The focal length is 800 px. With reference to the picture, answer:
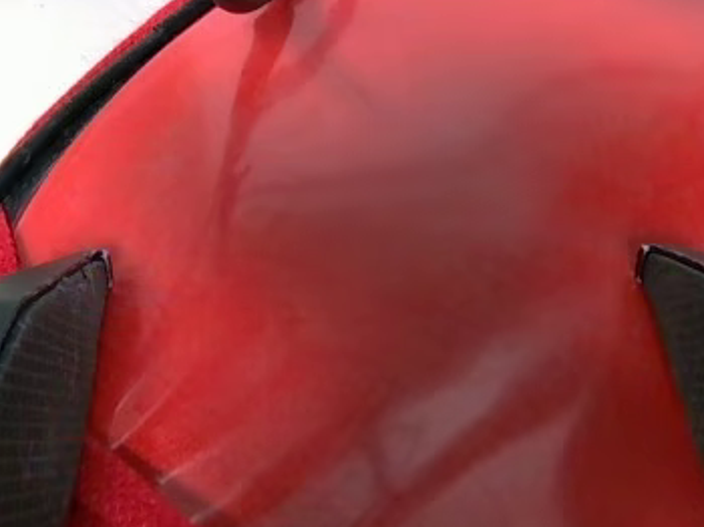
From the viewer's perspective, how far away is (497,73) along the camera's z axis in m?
0.12

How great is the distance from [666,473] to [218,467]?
52mm

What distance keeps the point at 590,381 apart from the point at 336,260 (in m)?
0.04

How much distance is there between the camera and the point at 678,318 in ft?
0.32

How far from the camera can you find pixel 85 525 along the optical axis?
86 millimetres

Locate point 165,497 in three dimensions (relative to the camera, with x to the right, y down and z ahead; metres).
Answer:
(-0.021, 0.026, 0.090)

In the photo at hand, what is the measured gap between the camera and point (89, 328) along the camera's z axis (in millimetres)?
92

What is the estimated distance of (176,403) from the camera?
97 mm

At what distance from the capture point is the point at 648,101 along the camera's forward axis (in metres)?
0.12

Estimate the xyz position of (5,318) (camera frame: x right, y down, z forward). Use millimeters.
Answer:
(-33, 5, 74)

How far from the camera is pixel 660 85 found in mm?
118

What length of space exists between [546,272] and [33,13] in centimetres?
11.1

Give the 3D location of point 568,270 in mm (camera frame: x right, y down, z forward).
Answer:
(29, 1, 108)

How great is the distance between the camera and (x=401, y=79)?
11.7cm

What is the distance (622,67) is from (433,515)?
0.07 metres

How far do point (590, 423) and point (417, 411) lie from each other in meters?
0.02

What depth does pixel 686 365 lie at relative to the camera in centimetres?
9.7
